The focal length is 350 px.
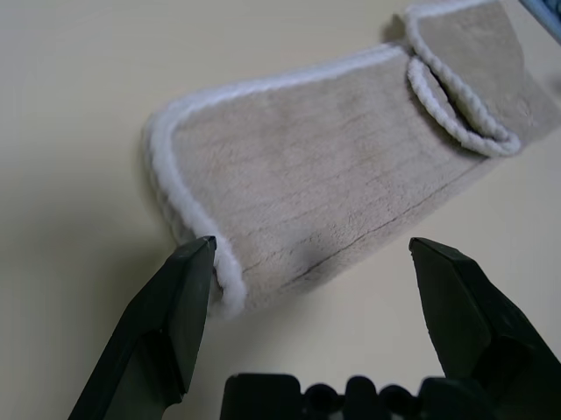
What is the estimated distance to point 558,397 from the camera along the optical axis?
0.200 ft

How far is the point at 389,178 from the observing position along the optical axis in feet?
0.77

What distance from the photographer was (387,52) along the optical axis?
10.27 inches

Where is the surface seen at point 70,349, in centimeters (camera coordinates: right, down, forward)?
(-9.0, 5.9, 14.6)

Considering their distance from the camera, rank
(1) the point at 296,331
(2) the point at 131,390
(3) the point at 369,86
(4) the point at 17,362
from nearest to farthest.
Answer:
(2) the point at 131,390
(4) the point at 17,362
(1) the point at 296,331
(3) the point at 369,86

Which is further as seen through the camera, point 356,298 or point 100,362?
point 356,298

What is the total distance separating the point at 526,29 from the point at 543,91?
0.09 meters

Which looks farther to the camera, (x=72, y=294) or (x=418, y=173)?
(x=418, y=173)

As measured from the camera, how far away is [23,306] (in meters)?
0.14

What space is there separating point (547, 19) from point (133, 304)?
55.6cm

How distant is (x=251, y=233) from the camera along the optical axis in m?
0.19

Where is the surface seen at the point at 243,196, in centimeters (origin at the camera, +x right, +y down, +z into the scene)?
(-2.1, -0.9, 18.9)

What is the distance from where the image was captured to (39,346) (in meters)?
0.14

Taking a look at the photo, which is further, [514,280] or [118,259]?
[514,280]

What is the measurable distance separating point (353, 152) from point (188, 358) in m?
0.17

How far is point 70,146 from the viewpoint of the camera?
0.559ft

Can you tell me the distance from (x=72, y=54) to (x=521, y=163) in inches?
14.04

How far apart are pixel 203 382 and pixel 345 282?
0.10 meters

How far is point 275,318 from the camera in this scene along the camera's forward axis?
18.3 cm

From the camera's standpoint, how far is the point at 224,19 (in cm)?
23.1

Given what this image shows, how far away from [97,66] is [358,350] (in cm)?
21.7

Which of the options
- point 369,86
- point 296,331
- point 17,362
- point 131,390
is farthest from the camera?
point 369,86

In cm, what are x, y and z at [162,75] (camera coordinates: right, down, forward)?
(-6.9, -8.1, 20.1)
